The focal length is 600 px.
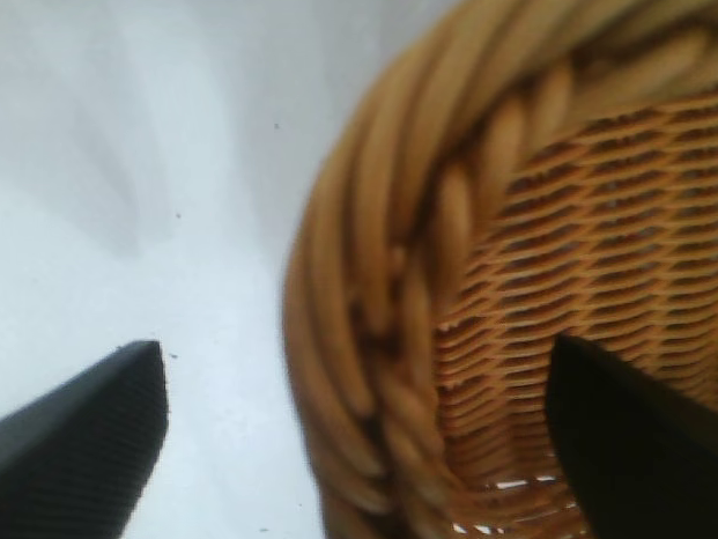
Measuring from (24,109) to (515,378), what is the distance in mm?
148

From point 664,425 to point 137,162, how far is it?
0.12 meters

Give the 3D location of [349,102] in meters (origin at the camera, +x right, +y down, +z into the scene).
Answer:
(-0.002, -0.042, 0.150)

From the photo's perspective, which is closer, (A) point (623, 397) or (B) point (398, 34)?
(A) point (623, 397)

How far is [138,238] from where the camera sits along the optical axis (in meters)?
0.15

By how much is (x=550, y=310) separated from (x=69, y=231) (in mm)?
130

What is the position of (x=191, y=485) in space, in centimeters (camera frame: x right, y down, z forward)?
(-5.3, 6.8, 19.3)

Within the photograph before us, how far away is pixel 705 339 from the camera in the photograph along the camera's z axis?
0.19 metres

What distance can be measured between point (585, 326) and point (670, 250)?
0.103 ft

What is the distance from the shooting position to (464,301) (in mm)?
169

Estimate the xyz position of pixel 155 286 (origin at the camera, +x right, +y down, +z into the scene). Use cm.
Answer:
(-5.4, 0.4, 16.0)

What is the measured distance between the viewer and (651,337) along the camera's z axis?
7.17 inches

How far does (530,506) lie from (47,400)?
0.533 feet

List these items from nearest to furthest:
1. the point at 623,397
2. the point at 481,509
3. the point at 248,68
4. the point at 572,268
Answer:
the point at 623,397 → the point at 248,68 → the point at 572,268 → the point at 481,509

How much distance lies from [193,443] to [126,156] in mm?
91

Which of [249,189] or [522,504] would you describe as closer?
[249,189]

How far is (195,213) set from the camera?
0.15 m

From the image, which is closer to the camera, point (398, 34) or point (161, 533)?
point (398, 34)

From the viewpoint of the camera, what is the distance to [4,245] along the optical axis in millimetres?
147

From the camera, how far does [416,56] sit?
0.480ft

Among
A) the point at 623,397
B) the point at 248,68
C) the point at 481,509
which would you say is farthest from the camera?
the point at 481,509

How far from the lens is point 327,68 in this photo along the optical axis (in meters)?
0.15

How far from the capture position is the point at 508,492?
20.4 centimetres
